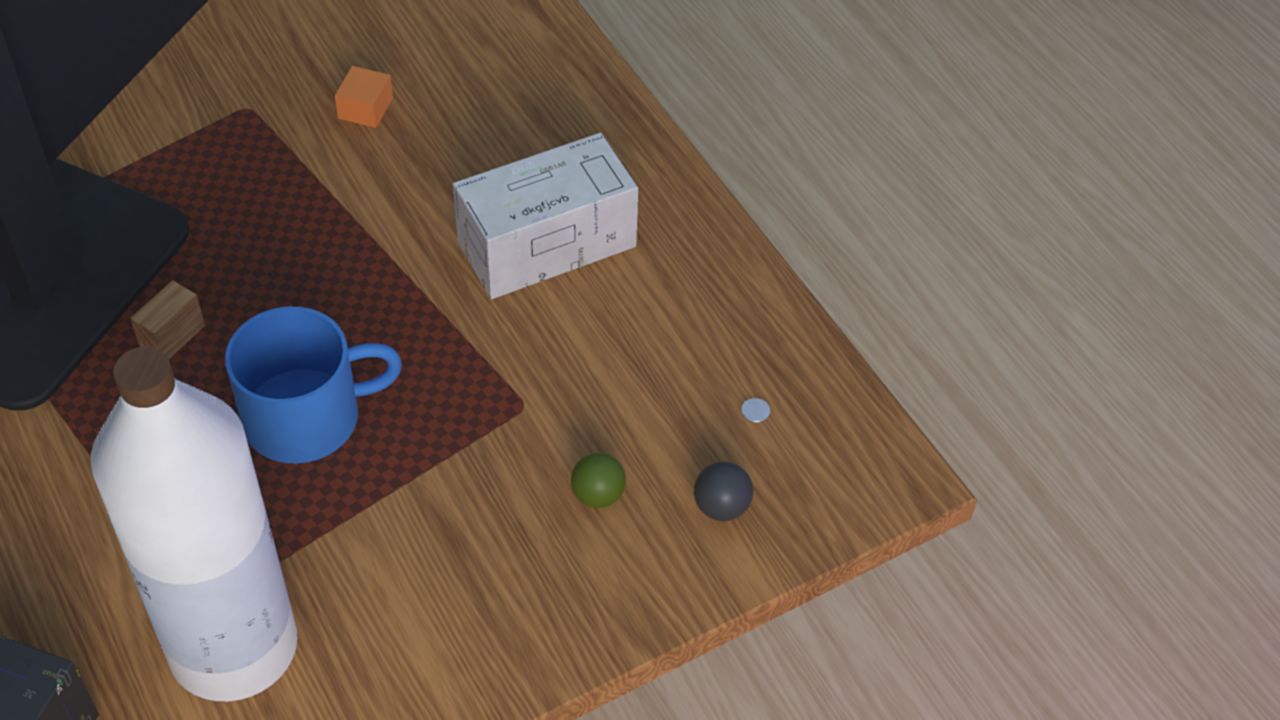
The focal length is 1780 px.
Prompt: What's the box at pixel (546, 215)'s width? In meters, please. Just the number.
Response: 0.09

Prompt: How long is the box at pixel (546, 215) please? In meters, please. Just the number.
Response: 0.15

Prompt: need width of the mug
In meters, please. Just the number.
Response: 0.11

